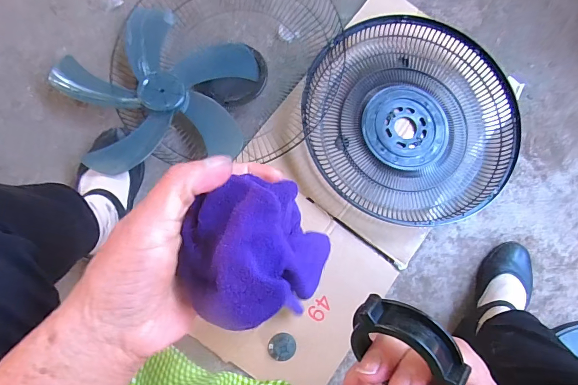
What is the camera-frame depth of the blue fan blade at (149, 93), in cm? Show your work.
Opposite edges: (48, 77), (259, 77)
Physical size across the view ≈ 36.9 cm
Size in pixels = 259 - 48 = 211 px
Focal length ≈ 360 px
Depth = focal length * physical size / size in pixels = 360 * 36.9 / 211 = 63.0 cm
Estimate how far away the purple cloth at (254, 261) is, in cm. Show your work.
Opposite edges: (248, 174), (248, 329)
Physical size across the view ≈ 9.4 cm
Size in pixels = 329 - 174 = 155 px
Depth = focal length * physical size / size in pixels = 360 * 9.4 / 155 = 21.8 cm
